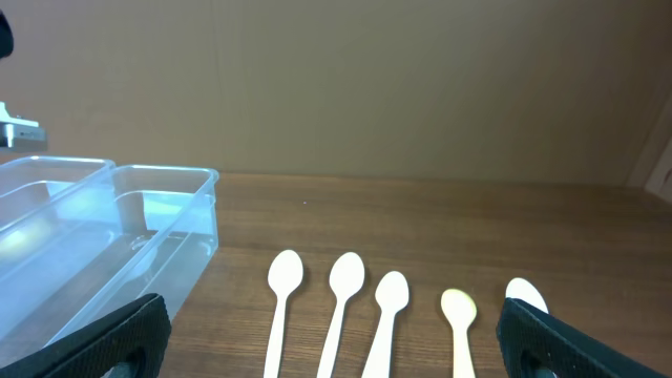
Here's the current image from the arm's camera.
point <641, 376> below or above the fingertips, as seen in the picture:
below
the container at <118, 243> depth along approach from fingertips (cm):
28.8
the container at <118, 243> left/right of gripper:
left
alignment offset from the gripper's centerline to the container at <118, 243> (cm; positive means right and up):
[-27.5, -17.2]
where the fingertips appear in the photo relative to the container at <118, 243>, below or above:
below
